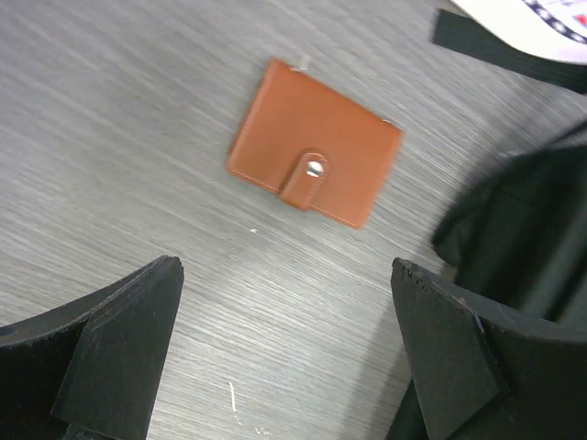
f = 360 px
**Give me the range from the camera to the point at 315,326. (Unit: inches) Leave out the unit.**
10.7

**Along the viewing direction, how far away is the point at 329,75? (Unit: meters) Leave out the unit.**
0.247

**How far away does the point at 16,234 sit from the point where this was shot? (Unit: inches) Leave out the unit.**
8.4

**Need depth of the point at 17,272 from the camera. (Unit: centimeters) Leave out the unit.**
21.7

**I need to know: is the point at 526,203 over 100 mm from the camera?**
Yes.

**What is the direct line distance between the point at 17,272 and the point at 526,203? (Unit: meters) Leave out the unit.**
0.339

